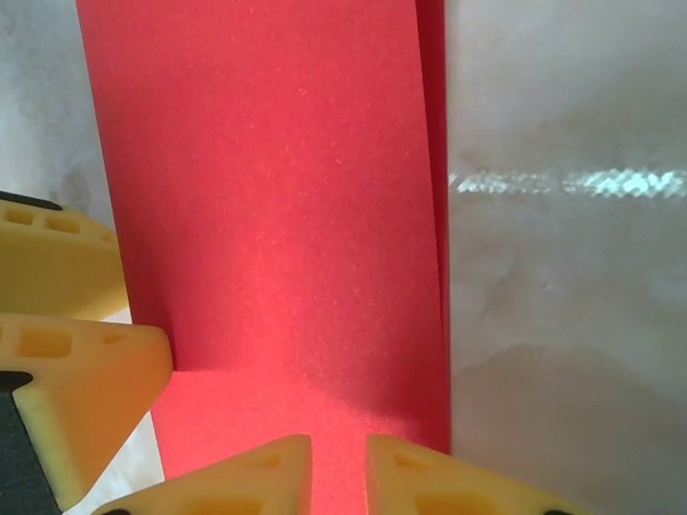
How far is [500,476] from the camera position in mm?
71

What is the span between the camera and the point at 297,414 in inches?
4.13

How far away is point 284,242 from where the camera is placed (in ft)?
0.336

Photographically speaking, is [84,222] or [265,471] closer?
[265,471]

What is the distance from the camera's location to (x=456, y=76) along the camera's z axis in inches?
3.17

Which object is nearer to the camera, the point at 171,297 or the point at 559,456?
the point at 559,456

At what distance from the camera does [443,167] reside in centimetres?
8.5

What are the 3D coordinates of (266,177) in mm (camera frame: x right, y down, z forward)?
(-16, -16, 103)

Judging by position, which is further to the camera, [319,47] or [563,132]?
[319,47]

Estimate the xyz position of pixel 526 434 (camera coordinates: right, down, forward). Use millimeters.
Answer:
(31, 30, 83)

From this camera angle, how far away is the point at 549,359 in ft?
0.258

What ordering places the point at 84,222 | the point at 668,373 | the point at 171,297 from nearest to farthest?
the point at 668,373, the point at 171,297, the point at 84,222

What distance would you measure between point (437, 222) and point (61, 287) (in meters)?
0.108

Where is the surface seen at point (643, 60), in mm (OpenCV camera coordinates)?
(39, -25, 65)

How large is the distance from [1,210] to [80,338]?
61 millimetres

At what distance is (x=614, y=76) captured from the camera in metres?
0.067

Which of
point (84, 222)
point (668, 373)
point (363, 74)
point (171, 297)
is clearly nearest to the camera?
point (668, 373)

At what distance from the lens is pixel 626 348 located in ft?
0.233

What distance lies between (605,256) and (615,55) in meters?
0.027

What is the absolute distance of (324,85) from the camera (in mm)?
94

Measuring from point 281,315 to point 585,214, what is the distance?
60 millimetres

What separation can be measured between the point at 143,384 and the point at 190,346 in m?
0.014

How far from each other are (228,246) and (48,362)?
0.041 metres
